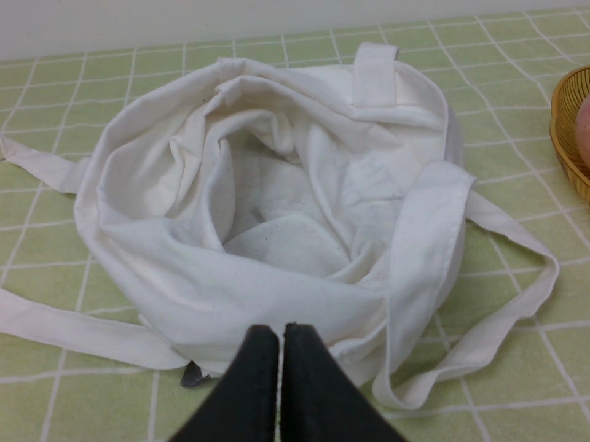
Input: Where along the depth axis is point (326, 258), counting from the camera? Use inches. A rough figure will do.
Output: Roughly 12 inches from the viewpoint.
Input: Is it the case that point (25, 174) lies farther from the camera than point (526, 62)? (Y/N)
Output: N.
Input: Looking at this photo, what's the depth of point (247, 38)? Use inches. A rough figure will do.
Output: The camera is 22 inches from point (247, 38).
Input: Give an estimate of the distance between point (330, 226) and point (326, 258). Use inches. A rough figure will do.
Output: 1 inch or so.
